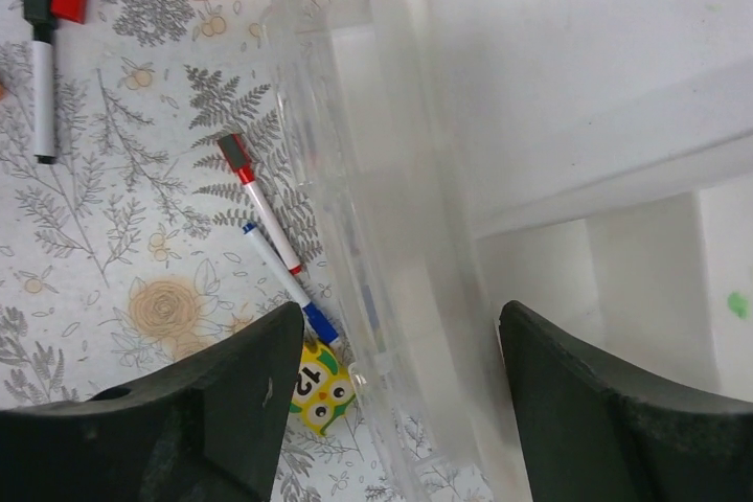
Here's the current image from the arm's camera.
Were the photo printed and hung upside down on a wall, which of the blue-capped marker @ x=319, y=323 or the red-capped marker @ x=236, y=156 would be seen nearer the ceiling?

The blue-capped marker

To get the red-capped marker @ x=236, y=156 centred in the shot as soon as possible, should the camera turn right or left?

Left

